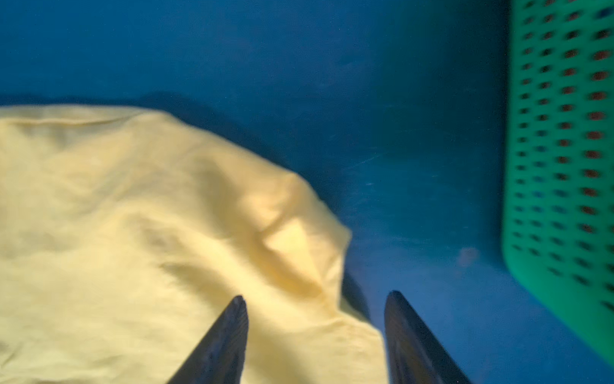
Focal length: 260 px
In this picture, how far from the camera is the point at 477,265? I need it in mm. No need to be exact. Leave out the unit. 170
Distance between the point at 581,226 and the green basket at pixel 592,130 please
I need it in mm. No need to be exact. Leave out the unit. 38
From the camera's point of view, is the green basket at pixel 592,130 or the point at 325,323 farther away? point at 325,323
What's the range from the camera to the point at 200,41? I need it in mm. No need to be exact. Leave out the unit. 119
How far is the point at 393,240 beyond the point at 581,226 as seen from the camera? I need it in mm. No need to be exact. Leave out the unit. 50
Estimate the camera's range to the point at 213,37. I need it in mm. No need to be exact. Leave out the unit. 120
